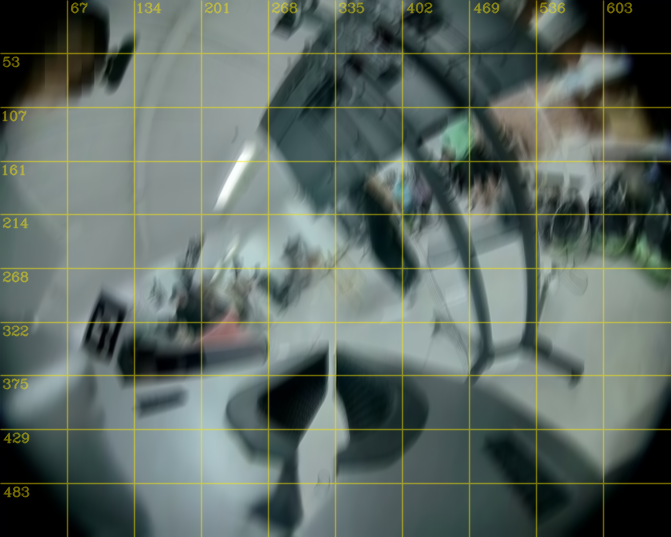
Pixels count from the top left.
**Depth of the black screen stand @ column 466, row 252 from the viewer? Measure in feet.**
1.3

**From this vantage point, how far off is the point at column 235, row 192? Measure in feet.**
9.2

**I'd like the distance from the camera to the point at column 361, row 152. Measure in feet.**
1.6

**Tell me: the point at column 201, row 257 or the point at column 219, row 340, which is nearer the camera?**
point at column 219, row 340

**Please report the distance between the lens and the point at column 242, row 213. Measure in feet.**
12.9

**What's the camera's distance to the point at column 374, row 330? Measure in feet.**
4.3

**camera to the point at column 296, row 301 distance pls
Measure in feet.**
12.6

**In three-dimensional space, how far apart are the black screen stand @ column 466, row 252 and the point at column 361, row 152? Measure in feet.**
1.6

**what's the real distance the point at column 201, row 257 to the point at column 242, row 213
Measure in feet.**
7.4

